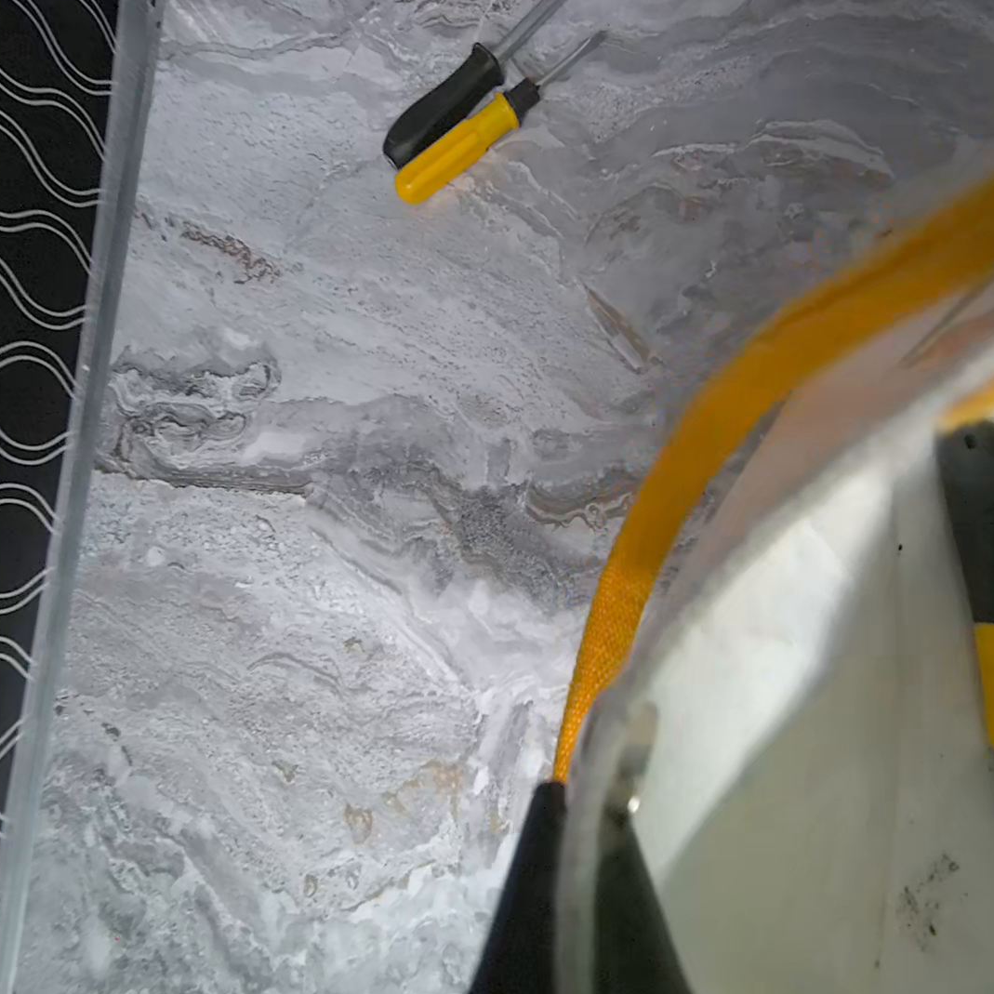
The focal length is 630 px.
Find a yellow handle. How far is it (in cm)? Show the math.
Location: (469, 139)
Edges: (399, 195), (511, 109)
Size in the image = sqrt((511 - 399)^2 + (195 - 109)^2) = 141 px
Real size ≈ 7.4 cm
Depth = focal length * real size / size in the image = 630 * 7.4 / 141 = 33.1 cm
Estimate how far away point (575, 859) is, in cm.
7.6
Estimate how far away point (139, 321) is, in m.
0.370
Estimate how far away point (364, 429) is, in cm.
32.8
